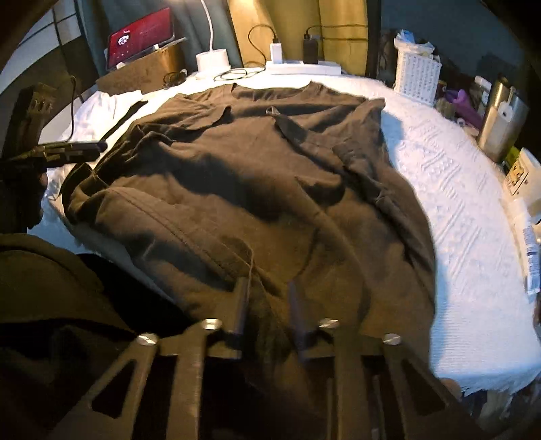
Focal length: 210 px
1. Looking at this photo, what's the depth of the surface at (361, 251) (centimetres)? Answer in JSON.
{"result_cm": 13.8}
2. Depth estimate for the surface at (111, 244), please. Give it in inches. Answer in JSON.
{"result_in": 6.3}
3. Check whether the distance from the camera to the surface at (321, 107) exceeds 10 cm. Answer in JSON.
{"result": true}
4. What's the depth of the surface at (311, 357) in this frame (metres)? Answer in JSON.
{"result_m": 0.066}
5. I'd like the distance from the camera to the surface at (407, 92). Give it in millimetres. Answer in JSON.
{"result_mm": 304}
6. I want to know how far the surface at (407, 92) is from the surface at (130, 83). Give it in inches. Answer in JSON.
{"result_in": 29.7}
